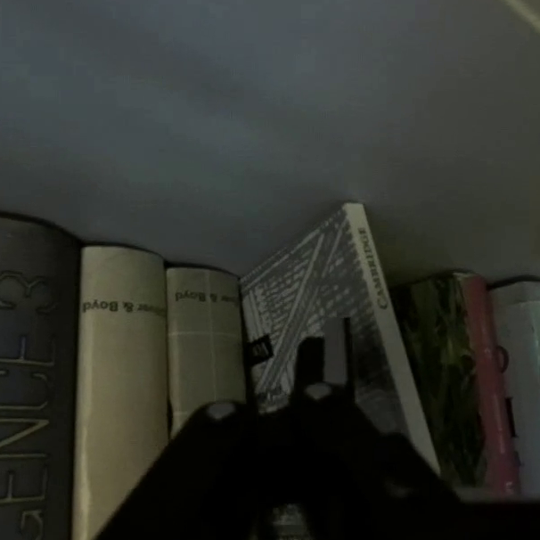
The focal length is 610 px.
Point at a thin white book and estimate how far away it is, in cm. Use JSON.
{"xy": [124, 396], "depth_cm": 17.7}
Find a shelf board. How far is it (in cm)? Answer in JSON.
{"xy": [163, 105], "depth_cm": 12.7}
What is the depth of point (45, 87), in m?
0.121
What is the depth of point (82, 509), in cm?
16.2
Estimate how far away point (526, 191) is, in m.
0.163
